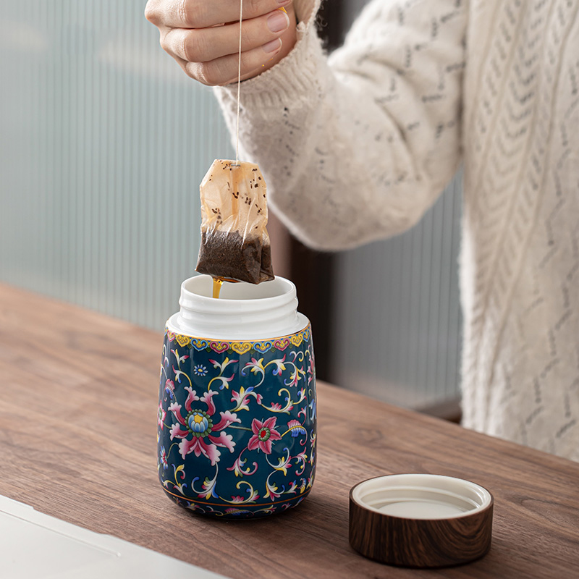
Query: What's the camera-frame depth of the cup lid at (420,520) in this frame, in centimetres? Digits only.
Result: 59
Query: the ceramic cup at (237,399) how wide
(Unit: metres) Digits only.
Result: 0.08
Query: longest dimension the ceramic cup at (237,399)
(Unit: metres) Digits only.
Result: 0.12
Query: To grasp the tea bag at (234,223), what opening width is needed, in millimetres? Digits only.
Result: 34
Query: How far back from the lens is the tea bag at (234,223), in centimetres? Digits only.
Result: 65
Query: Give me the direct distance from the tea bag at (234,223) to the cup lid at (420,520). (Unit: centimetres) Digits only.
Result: 18
